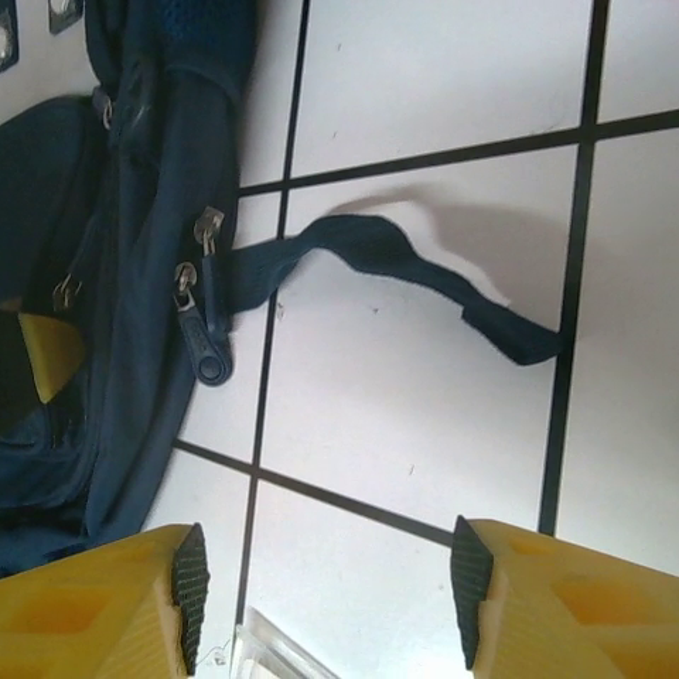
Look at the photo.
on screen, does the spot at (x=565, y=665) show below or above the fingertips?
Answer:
The spot at (x=565, y=665) appears below the fingertips in the picture.
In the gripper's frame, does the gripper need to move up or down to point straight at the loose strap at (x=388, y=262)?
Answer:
Move the gripper up.
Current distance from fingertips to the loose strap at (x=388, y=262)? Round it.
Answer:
I estimate 4 inches.
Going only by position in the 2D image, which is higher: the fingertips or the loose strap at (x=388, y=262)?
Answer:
In the 2D image, the loose strap at (x=388, y=262) appears higher than the fingertips.
